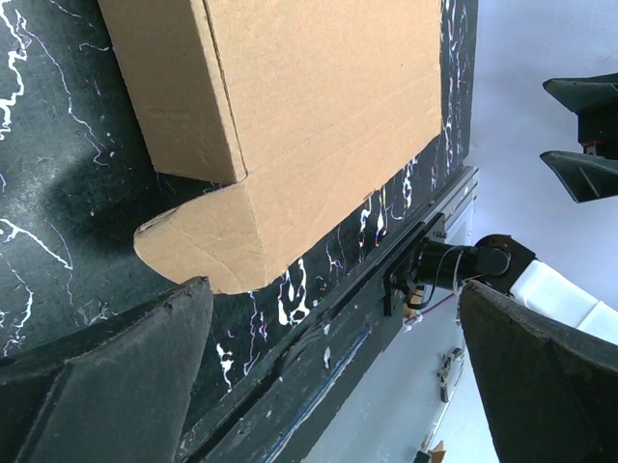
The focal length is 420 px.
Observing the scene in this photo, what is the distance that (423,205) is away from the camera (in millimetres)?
576

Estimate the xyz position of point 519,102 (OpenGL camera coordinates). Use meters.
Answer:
(0.354, 0.217, -0.673)

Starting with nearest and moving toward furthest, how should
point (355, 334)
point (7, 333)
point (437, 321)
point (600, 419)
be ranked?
point (600, 419) < point (7, 333) < point (355, 334) < point (437, 321)

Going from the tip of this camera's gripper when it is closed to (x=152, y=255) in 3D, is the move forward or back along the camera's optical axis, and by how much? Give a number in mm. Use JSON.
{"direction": "forward", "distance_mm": 31}

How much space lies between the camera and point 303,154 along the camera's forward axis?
223 mm

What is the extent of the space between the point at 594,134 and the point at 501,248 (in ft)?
0.54

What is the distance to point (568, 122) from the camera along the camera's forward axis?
64.5 centimetres

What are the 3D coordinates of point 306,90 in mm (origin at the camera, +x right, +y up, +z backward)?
(-1, 73, -216)

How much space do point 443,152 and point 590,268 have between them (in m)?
0.39

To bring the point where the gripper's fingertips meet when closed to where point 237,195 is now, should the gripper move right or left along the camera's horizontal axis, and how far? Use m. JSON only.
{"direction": "left", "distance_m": 0.041}

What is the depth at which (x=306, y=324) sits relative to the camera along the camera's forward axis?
0.38m

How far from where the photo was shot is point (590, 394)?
0.07 meters

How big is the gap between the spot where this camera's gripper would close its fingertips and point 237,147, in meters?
0.08

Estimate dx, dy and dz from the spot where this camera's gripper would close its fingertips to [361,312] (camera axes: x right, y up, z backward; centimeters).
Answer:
(5.2, -7.3, -32.7)

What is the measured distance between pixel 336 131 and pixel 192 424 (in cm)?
21.4

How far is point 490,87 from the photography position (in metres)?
0.69

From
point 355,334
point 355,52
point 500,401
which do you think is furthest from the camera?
point 355,334

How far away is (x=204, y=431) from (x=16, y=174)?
210 mm

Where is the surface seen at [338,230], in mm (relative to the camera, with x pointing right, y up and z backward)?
(29, 1, -394)

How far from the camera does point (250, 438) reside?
13.55 inches

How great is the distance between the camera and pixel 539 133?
0.68 metres

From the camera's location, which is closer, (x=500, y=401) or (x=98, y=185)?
(x=500, y=401)

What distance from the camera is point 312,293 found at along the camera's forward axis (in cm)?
37.8

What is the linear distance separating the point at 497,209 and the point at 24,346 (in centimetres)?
77.6

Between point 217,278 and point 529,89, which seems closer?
point 217,278

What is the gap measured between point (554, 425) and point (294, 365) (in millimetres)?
318
